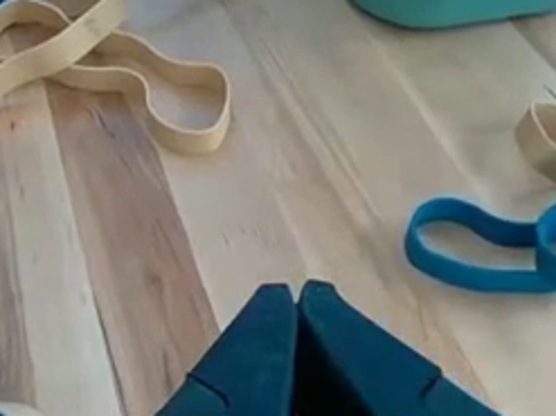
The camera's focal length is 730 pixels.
Operator: What's nearer the camera in this picture, the spot at pixel <334, 19> or the spot at pixel <93, 196>?
Robot: The spot at pixel <93, 196>
Operator: Range to the spot at pixel <52, 333>?
Robot: 0.275m
Operator: I'd like the distance from the camera to the spot at pixel <142, 399>.
Robot: 0.262m
